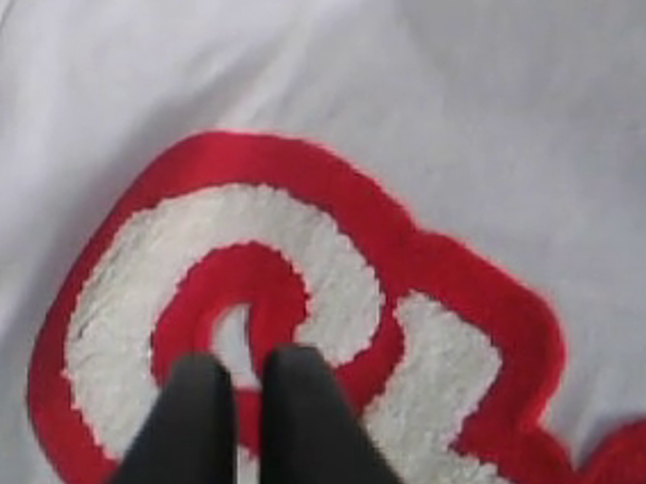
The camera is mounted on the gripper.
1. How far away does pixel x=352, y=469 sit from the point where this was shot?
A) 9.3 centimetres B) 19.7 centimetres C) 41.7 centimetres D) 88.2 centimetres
A
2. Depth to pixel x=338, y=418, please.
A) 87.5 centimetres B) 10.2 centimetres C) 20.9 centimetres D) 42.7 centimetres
B
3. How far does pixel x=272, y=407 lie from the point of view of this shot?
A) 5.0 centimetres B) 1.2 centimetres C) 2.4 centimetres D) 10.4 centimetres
D
